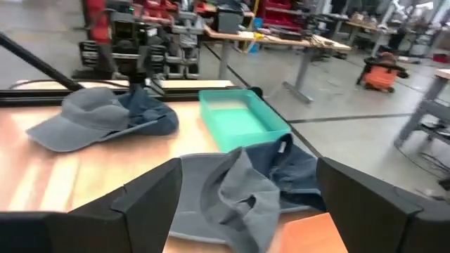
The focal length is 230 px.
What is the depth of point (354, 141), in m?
2.37
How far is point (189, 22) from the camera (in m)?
2.11
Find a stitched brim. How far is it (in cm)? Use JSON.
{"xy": [61, 135], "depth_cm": 49.3}
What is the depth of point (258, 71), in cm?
384.9
